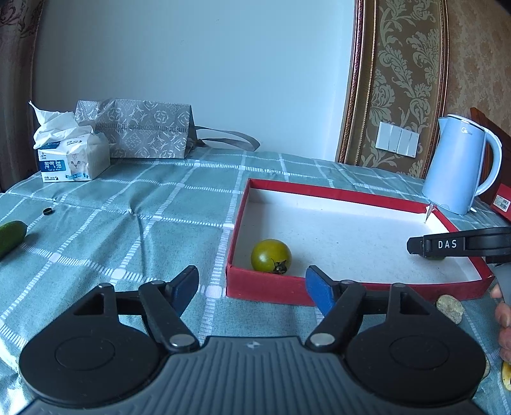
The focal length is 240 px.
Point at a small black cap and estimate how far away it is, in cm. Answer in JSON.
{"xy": [48, 211], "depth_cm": 24.6}
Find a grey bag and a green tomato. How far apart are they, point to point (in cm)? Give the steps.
Grey bag: at (137, 131), depth ≈ 44.8 cm
Green tomato: at (270, 256), depth ≈ 19.0 cm
Gap across the image ≈ 33.3 cm
Depth gap = 44.8 − 19.0 = 25.8 cm
Distance = √(gap across the image² + depth gap²) = √(33.3² + 25.8²) = 42.1 cm
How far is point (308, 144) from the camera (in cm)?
70.7
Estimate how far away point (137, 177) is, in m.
0.378
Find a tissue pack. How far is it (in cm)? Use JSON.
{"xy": [73, 160], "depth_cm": 32.4}
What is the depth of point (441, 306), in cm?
14.4
